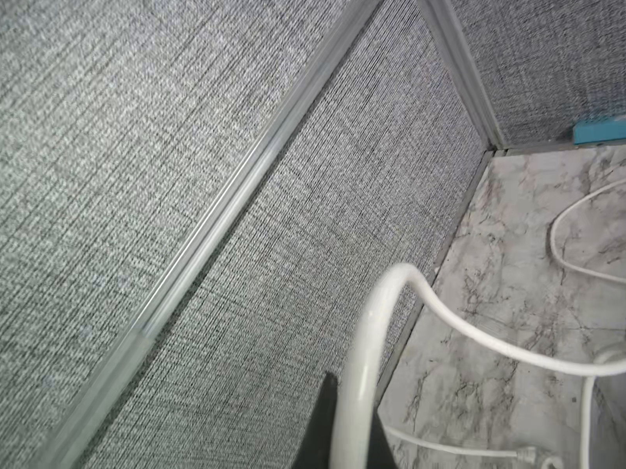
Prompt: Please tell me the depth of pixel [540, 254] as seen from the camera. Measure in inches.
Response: The camera is 17.8 inches from pixel [540, 254].

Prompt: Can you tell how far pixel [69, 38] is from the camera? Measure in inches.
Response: Maybe 11.9 inches.

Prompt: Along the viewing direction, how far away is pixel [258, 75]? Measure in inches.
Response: Somewhere near 15.5 inches.

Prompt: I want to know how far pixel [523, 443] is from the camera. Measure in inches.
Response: 13.7 inches from the camera.

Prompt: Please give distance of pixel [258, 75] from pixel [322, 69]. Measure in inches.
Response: Around 3.7 inches, point to point.

